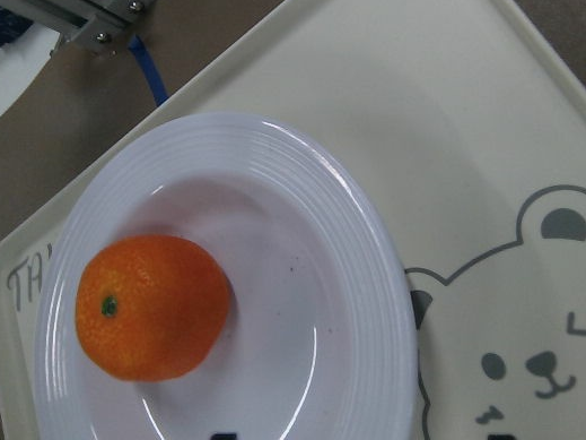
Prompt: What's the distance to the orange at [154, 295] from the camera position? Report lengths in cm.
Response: 23.5 cm

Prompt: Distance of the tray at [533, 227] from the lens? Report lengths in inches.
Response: 8.5 in

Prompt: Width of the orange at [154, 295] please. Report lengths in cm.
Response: 7.1 cm

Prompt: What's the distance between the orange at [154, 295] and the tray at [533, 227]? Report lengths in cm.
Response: 16.7 cm

